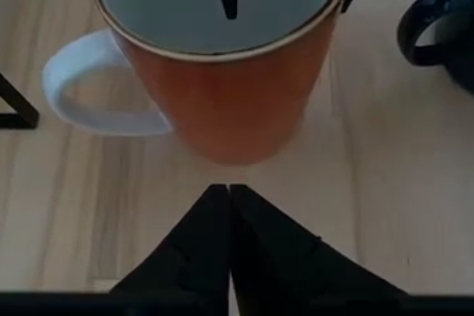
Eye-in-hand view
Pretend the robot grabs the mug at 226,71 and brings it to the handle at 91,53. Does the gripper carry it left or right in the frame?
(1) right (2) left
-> (2) left
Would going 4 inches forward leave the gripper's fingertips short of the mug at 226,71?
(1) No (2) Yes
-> (1) No
